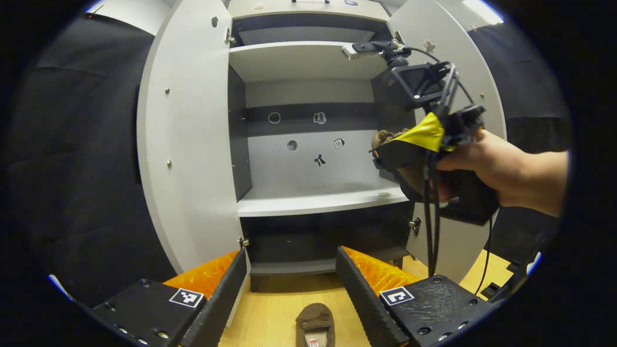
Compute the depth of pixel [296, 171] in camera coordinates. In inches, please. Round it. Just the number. 27
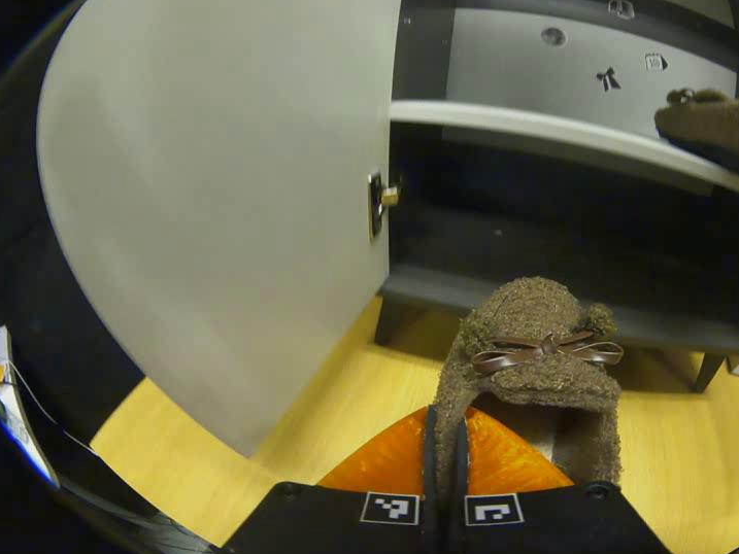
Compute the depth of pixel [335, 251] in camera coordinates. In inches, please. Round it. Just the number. 10
